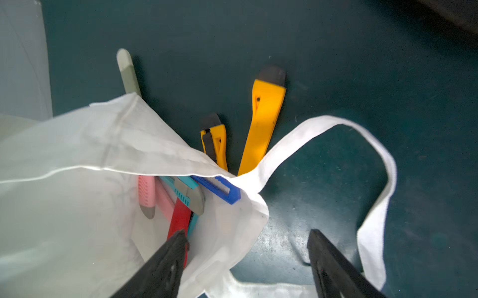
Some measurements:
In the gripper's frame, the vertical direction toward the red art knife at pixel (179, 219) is down.
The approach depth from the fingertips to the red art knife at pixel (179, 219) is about 10.7 cm.
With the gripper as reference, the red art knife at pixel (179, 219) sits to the left.
